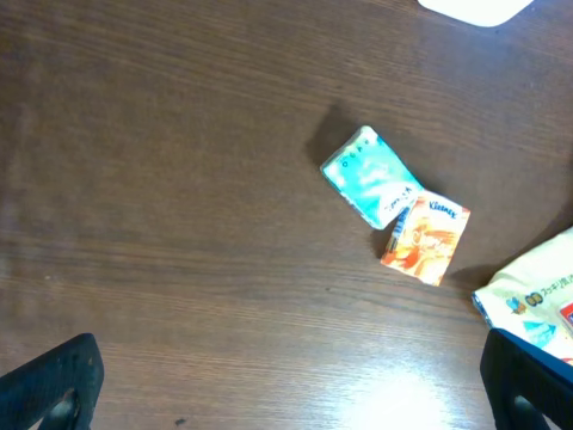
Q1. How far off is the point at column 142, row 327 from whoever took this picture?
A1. 32.3 cm.

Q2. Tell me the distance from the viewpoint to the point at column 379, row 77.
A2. 34.9 cm.

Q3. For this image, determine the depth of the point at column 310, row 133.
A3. 34.0 cm.

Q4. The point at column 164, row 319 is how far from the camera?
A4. 32.6 cm.

